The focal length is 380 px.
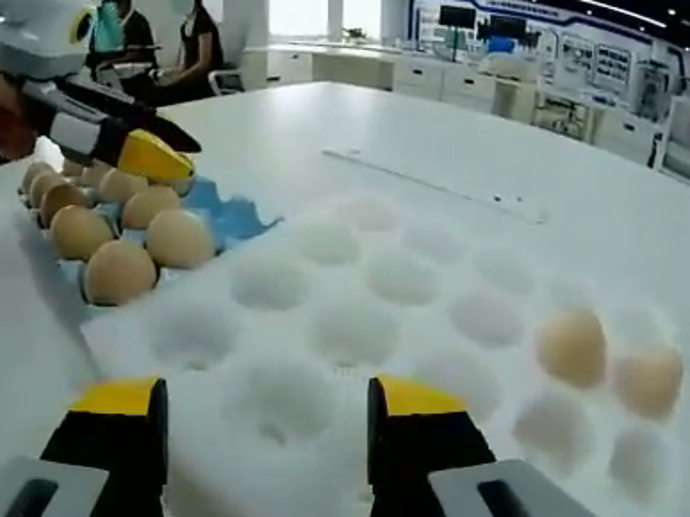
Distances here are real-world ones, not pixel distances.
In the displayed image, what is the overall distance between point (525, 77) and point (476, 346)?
9.075ft

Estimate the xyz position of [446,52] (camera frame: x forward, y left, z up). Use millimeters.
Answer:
(4957, -1680, 2991)

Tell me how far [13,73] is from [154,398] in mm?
243

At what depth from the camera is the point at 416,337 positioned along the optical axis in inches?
6.79

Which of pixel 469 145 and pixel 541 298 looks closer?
pixel 541 298

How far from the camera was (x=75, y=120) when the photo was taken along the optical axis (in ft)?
0.591

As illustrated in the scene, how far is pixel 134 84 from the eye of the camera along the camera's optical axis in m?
1.716

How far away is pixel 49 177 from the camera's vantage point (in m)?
0.228

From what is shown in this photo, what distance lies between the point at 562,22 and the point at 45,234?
760.1 cm

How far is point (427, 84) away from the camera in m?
2.441

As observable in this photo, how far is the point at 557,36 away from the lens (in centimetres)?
514.3

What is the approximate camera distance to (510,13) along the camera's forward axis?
5.373m

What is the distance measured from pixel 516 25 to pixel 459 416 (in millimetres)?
5753

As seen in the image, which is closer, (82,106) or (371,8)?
(82,106)

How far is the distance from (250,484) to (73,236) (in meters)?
0.169

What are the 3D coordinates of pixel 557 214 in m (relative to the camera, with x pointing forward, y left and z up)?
(0.381, -0.245, 0.040)

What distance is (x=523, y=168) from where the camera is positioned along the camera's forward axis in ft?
1.686

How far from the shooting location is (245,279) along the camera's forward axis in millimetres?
192

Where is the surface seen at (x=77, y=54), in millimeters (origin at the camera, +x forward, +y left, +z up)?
(194, 192, 148)

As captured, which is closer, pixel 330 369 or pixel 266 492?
pixel 266 492

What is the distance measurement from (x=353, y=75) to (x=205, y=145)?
9.869ft

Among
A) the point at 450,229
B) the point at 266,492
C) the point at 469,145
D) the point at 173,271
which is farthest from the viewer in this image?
the point at 469,145

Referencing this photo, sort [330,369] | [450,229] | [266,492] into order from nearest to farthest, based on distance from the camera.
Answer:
[266,492], [330,369], [450,229]
